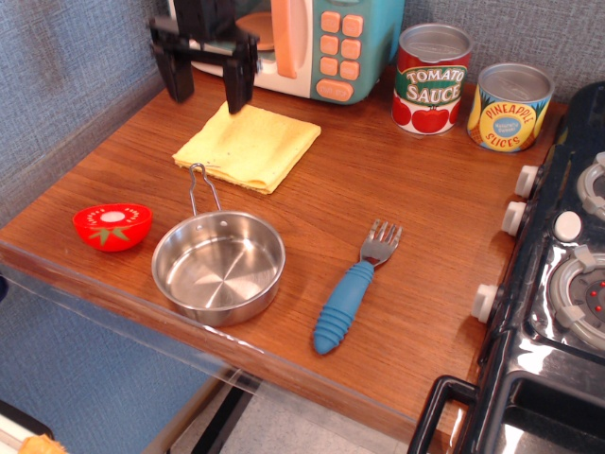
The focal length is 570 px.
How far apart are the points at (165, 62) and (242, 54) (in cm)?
7.0
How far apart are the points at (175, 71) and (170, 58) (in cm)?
1.4
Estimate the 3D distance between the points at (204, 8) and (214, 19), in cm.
1.6
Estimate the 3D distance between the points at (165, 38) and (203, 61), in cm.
3.8
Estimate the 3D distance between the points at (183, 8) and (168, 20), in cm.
4.3
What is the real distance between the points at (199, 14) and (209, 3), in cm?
1.1
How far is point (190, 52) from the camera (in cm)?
46.9
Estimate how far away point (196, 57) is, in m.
0.470
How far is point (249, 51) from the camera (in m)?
0.448
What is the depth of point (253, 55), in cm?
44.9
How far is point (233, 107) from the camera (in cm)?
47.7
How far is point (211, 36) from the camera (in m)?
0.448
